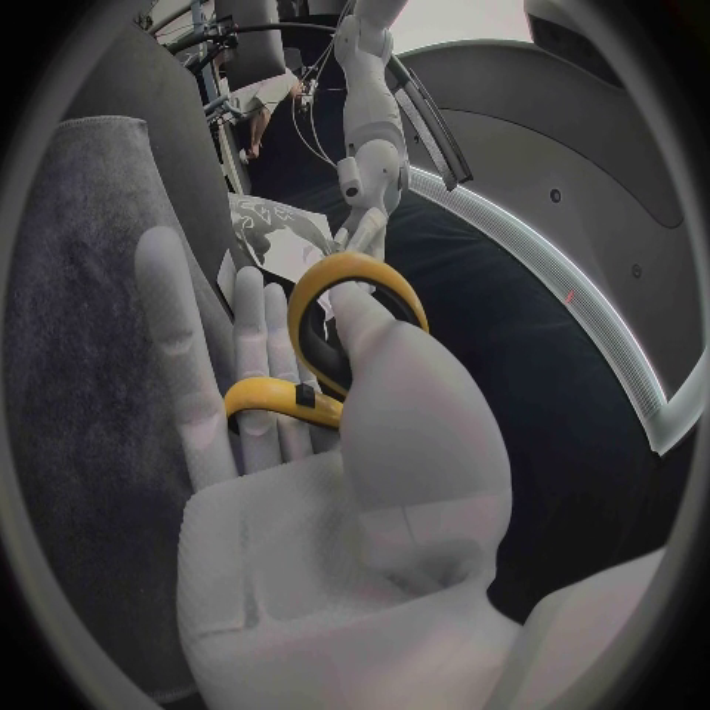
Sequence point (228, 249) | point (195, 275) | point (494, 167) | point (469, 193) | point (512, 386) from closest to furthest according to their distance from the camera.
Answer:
point (195, 275), point (228, 249), point (512, 386), point (494, 167), point (469, 193)

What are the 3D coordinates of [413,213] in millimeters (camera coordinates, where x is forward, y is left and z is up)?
(1690, -610, 1086)

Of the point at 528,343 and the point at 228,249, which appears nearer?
the point at 228,249

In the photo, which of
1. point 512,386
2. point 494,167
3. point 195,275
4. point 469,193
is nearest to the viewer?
point 195,275

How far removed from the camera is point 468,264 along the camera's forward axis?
122.0 cm

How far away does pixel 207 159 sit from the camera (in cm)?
30.3

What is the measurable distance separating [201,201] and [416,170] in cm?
217.4

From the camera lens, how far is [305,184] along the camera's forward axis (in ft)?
6.894

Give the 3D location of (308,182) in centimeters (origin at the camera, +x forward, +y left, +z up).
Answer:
(210.0, 52.1, 170.8)

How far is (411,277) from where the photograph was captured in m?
1.242

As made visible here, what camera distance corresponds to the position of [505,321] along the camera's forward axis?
3.084 feet

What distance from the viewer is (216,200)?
1.080 ft

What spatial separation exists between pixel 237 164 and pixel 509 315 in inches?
82.90

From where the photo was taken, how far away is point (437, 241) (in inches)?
55.08

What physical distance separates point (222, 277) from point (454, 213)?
1993mm

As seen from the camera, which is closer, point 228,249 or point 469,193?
point 228,249

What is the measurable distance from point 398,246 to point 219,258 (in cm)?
140.8

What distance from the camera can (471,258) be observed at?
1247 millimetres

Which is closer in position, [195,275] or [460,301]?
[195,275]

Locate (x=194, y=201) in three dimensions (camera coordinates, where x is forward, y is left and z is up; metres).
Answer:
(0.218, 0.242, 0.189)

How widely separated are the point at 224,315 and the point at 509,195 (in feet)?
5.677

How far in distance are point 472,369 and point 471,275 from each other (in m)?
0.607

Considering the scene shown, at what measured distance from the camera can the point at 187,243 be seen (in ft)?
0.588
